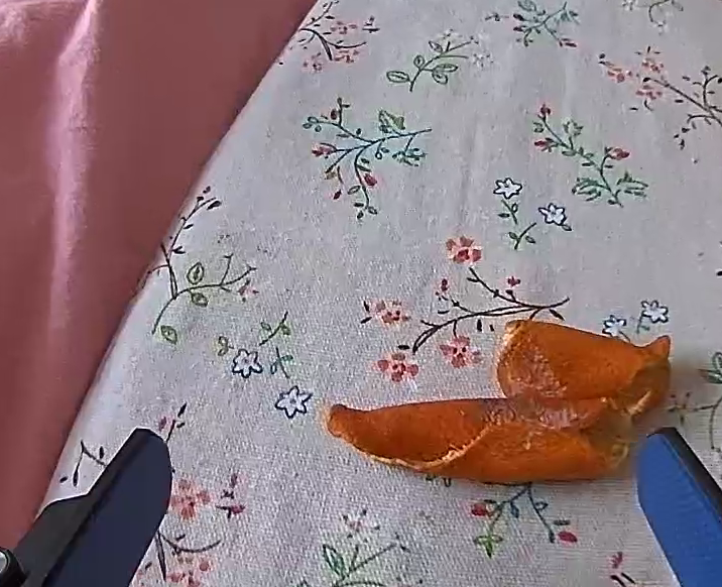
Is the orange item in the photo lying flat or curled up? Curled up
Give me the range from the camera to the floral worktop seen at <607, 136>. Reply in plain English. The floral worktop seen at <607, 136> sits about 21.3 cm away.
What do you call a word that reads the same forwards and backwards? A palindrome
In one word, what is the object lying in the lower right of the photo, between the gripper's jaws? Peel
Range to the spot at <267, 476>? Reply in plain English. 15.9 cm.
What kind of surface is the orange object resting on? A white floral cloth
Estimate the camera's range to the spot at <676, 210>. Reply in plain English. 19.3 cm or so.
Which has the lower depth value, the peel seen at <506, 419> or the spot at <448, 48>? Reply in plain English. The peel seen at <506, 419>, I think.
